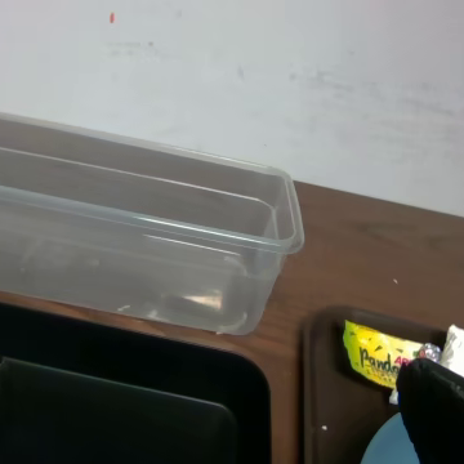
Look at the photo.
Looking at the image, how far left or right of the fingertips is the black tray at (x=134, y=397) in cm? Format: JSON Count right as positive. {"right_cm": -4.5}
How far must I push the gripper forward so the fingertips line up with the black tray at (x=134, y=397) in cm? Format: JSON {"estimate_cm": 12.4}
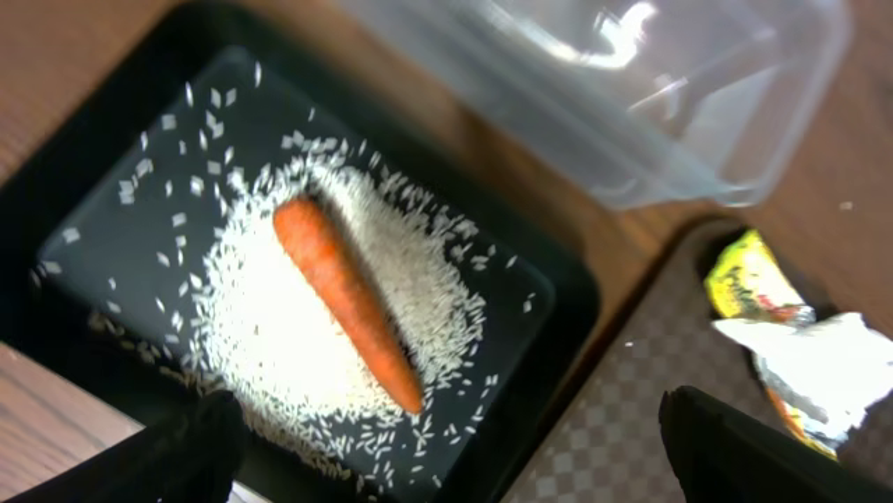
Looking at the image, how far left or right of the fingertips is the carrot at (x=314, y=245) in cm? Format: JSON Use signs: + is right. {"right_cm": -6.8}
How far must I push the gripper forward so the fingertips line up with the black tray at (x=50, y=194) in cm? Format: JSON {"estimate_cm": 13.5}
